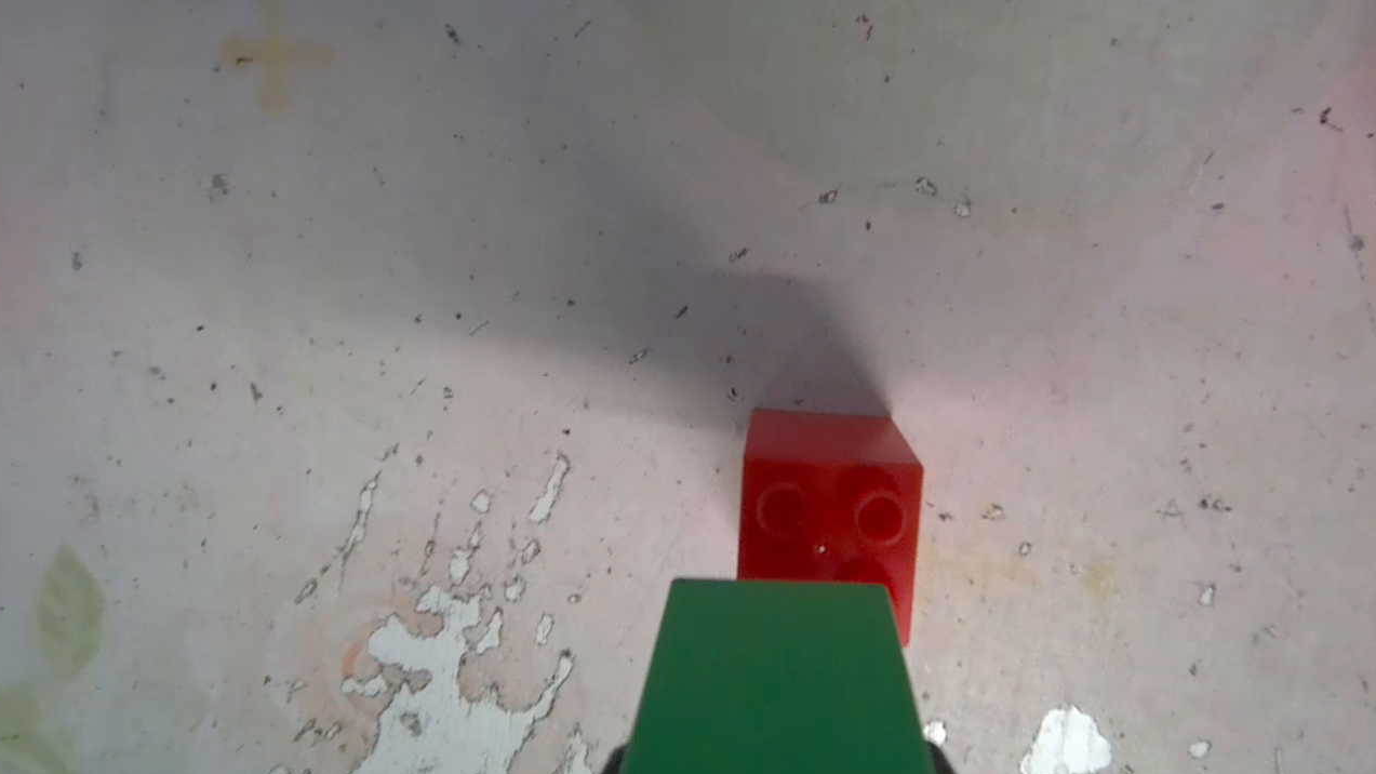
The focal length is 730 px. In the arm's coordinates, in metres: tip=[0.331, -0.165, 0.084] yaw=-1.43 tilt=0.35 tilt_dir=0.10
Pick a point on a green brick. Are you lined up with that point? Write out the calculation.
Green brick: at (776, 724)
Going straight down, the gripper lands at: (775, 752)
Error right in the picture ≈ 0.000 m
Error up in the picture ≈ 0.015 m
Picture right, in the arm's axes = (cos(yaw), sin(yaw)) = (cos(-1.43), sin(-1.43)) = (0.140, -0.990)
Picture up, in the arm's axes = (-sin(yaw), cos(yaw)) = (0.990, 0.140)
Move = error right × picture right + error up × picture up = 0.000 × (0.140, -0.990) + 0.015 × (0.990, 0.140) = (0.015, 0.002) m
Goal = tip + move = (0.331, -0.165) + (0.015, 0.002) = (0.346, -0.163) m
Length of the move = √(0.015² + 0.002²) = 0.015 m
Lined up (within 0.02 m)? 0.015 < 0.02, so yes
